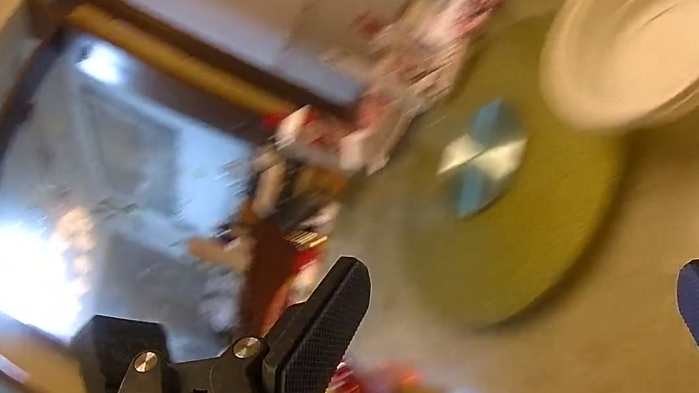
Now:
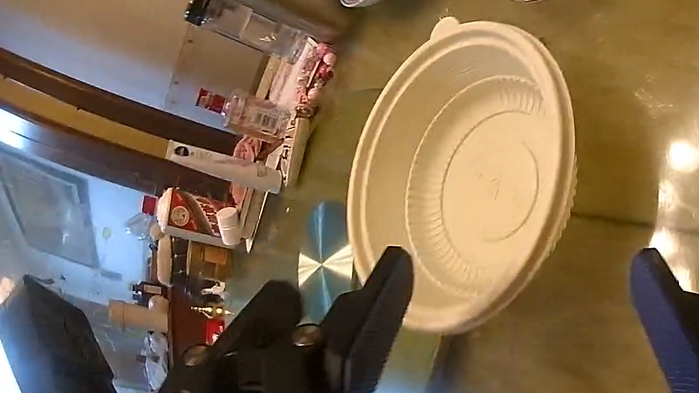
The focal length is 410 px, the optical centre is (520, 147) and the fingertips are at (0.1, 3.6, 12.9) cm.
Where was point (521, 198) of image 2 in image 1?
[691, 58]
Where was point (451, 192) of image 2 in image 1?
[629, 62]
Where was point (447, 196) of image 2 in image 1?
[625, 67]
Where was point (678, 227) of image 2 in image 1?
out of view
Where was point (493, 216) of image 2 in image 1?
[666, 74]
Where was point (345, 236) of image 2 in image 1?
[511, 124]
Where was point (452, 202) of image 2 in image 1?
[630, 71]
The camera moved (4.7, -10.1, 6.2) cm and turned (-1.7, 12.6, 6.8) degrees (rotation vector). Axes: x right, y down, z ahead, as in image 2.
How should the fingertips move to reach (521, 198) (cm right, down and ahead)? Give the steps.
Same point in image 1: (691, 58)
Lens distortion: large, but it has little effect on this depth
Corrected for the turn = (691, 58) rotated by (1.7, -12.6, -6.8) degrees = (582, 37)
Shift in y = 37 - 198 = -161 px
Pixels from centre = 37 - 147 = -110 px
Depth = (focal length × move down - pixels from centre × move ahead) / shift = (410 × (-10.1) - (-110) × 6.2) / (-161) = (-4141 - (-682)) / (-161) = -3459 / (-161) = 21.5 cm
Right of the camera = (x - centre x) × depth / focal length = (521 - 520) × 21.5 / 410 = 0.1 cm
Down from the camera = (y - centre y) × depth / focal length = (198 - 147) × 21.5 / 410 = 2.7 cm
From the fingertips = (right, down, depth) - fingertips = (0.1, 2.7, 21.5) - (0.1, 3.6, 12.9) = (0.0, -0.9, 8.6) cm
Between the fingers? no
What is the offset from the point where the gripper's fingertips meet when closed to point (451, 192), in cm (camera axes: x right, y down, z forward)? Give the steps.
Same point in image 1: (629, 62)
Lens distortion: small
Corrected for the turn = (629, 62) rotated by (1.7, -12.6, -6.8) degrees = (526, 45)
Shift in y = 45 - 192 = -147 px
Pixels from centre = 45 - 147 = -102 px
Depth = (focal length × move down - pixels from centre × move ahead) / shift = (410 × (-10.1) - (-102) × 6.2) / (-147) = (-4141 - (-632.4)) / (-147) = -3508.6 / (-147) = 23.9 cm
Right of the camera = (x - centre x) × depth / focal length = (451 - 520) × 23.9 / 410 = -4.0 cm
Down from the camera = (y - centre y) × depth / focal length = (192 - 147) × 23.9 / 410 = 2.6 cm
From the fingertips = (right, down, depth) - fingertips = (-4.0, 2.6, 23.9) - (0.1, 3.6, 12.9) = (-4.1, -1.0, 11.0) cm
Between the fingers? no
